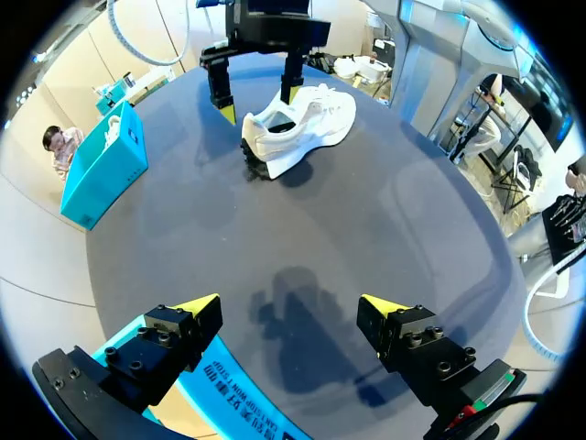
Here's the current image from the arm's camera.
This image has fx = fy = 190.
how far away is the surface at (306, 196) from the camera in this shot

0.337 m

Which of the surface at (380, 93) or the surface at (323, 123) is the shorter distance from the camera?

The surface at (323, 123)

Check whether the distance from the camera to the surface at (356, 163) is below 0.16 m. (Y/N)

N

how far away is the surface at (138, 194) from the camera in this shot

0.375 m

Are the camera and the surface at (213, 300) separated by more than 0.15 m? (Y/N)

N

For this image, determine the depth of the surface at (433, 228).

0.299 m

